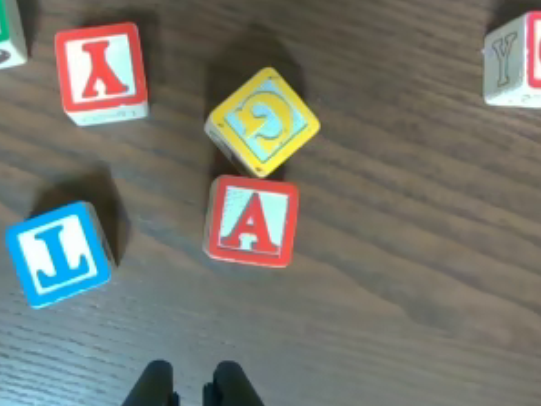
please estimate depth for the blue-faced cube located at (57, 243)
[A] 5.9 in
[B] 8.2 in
[B]

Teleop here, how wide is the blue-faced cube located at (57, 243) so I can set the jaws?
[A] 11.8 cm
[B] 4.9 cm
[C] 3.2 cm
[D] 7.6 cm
[C]

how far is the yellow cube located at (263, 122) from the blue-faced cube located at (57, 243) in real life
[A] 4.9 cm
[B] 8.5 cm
[B]

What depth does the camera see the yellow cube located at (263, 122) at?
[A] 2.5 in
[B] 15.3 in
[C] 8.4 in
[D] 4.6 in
[C]

